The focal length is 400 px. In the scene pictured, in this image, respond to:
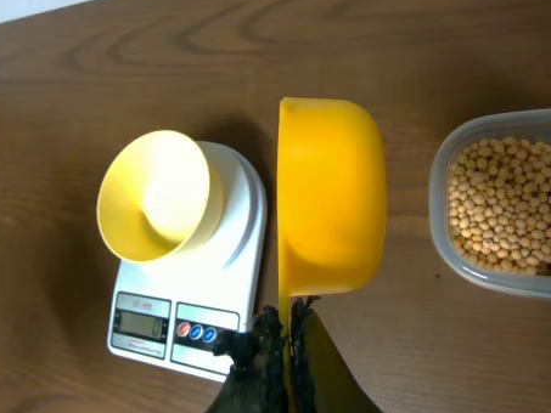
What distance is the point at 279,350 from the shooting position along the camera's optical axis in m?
0.079

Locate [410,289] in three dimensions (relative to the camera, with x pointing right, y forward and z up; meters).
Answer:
(0.110, 0.322, -0.068)

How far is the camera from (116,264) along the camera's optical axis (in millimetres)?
438

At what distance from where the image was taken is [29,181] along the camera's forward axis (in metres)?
0.529

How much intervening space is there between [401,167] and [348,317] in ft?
0.460

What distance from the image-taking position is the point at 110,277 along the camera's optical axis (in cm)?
43.6

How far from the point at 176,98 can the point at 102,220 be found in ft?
0.613

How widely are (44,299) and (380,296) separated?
38.6cm

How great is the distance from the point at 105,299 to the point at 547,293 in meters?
0.403

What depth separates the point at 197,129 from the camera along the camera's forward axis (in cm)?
44.8

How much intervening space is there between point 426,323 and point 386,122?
0.181 meters

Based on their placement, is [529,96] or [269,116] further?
[269,116]

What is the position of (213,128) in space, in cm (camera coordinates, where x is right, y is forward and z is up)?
(-6.9, 44.0, 8.8)

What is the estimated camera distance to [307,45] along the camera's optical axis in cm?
42.4

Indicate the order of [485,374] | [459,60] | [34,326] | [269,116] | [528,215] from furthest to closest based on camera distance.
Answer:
[34,326] → [269,116] → [459,60] → [485,374] → [528,215]

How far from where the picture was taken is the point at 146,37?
0.522 meters

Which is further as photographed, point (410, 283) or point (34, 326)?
point (34, 326)

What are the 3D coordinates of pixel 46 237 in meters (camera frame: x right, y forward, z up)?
(-0.285, 0.489, -0.039)

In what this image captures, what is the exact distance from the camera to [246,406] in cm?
6.1

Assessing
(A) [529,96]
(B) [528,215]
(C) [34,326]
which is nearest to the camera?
(B) [528,215]

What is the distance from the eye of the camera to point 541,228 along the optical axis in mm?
254

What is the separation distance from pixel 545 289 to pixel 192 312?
275 millimetres
